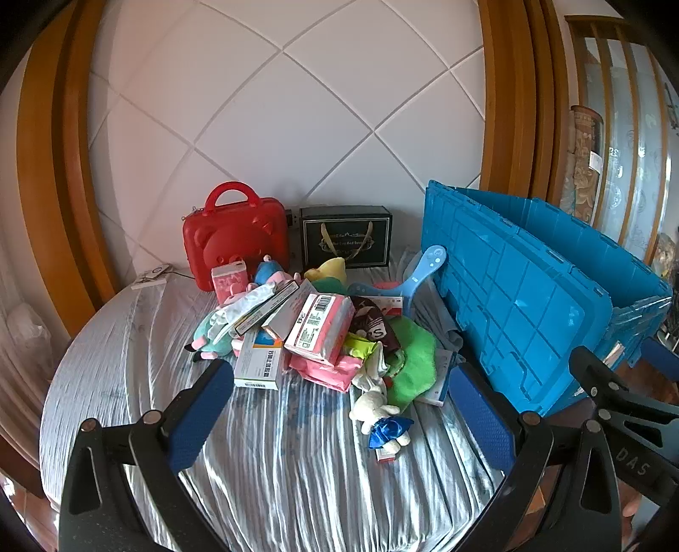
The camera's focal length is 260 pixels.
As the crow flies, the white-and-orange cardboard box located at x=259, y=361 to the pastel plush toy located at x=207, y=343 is fifteen centimetres.
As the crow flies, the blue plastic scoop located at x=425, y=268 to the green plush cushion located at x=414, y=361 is twenty-one centimetres.
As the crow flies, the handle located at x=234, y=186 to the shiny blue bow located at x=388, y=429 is sixty-eight centimetres.
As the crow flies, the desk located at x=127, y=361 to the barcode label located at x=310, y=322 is forty-seven centimetres.
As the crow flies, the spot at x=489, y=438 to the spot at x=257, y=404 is forty-three centimetres.
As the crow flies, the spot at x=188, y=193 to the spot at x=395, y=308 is seventy-six centimetres.
